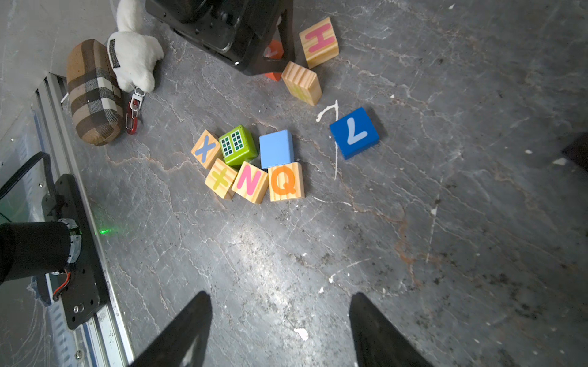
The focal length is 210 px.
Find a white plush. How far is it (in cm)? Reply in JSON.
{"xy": [137, 49], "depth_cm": 25.1}
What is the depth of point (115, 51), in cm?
25.2
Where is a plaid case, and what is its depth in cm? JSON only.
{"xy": [95, 90], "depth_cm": 27.0}
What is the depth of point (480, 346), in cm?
13.7
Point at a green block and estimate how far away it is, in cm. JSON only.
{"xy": [237, 146], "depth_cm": 19.9}
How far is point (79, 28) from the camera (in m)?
0.360
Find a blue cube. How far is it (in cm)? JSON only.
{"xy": [276, 148], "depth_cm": 19.0}
